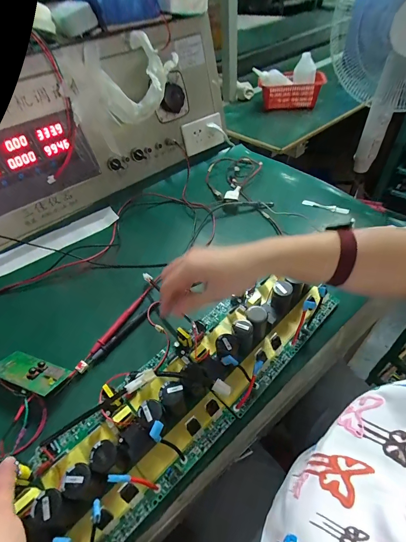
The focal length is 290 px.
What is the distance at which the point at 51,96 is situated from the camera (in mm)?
526

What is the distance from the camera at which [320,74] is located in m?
0.837

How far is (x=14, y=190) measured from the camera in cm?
55.8

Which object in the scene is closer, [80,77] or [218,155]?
[80,77]

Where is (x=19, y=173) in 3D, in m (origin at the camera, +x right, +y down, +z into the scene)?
(-0.347, -0.185, 0.549)

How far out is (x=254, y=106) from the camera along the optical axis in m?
1.012

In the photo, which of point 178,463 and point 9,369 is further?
point 9,369

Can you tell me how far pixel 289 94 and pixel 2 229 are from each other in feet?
2.802

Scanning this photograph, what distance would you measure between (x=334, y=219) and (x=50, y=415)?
615mm

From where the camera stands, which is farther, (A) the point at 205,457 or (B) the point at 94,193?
(B) the point at 94,193

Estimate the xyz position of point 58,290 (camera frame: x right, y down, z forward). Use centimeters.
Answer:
(-26.5, 3.6, 53.2)

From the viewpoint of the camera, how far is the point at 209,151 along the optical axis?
74.0 centimetres

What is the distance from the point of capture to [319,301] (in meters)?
0.454

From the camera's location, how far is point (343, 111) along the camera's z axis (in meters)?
0.909

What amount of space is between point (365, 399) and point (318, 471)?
0.270 feet

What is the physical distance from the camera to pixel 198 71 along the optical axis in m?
0.650

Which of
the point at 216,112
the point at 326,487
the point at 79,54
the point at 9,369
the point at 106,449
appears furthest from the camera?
the point at 216,112

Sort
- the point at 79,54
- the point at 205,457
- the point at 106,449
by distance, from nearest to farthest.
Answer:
the point at 106,449 → the point at 205,457 → the point at 79,54

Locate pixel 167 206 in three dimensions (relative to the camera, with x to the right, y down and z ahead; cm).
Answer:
(-7.8, -14.2, 63.8)

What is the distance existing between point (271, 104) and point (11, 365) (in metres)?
0.975

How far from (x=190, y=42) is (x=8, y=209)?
50.5 cm

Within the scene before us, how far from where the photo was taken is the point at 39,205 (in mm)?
593

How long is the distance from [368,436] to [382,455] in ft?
0.062
